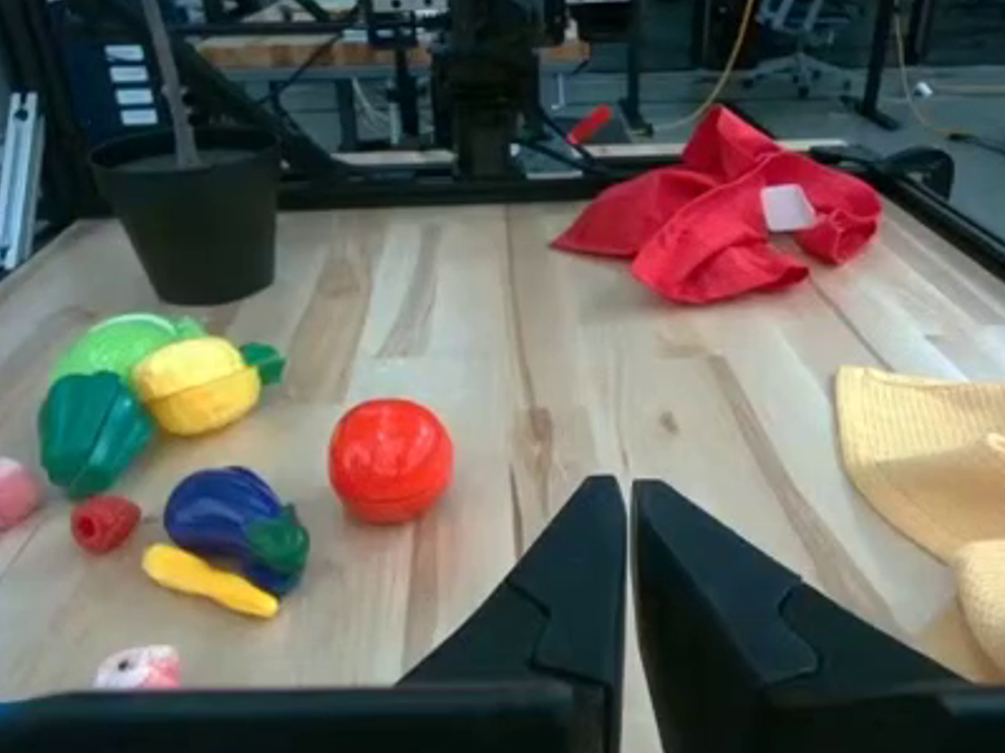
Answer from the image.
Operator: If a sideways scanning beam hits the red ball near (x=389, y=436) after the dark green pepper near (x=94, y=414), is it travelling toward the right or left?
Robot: right
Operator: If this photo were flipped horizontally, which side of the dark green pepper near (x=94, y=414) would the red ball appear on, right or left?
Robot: left
